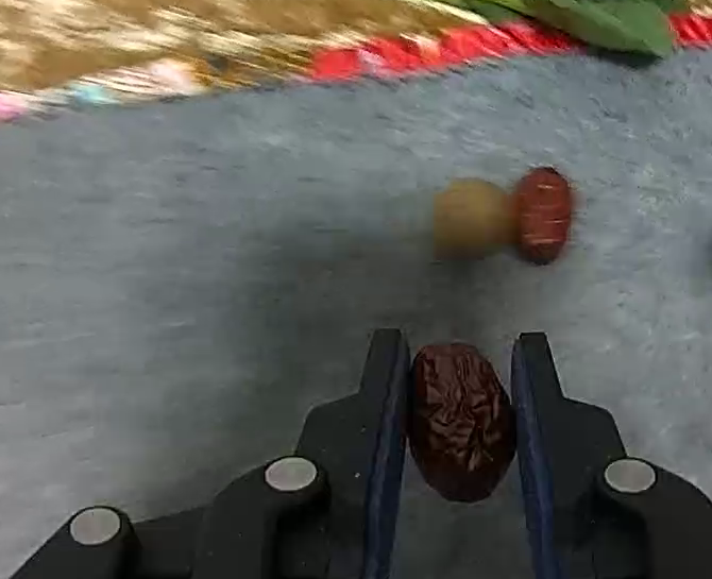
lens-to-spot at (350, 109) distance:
7.8 in.
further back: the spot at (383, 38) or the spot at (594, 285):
The spot at (383, 38).
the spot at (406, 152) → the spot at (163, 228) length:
3.0 in.
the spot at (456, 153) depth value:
7.6 in.
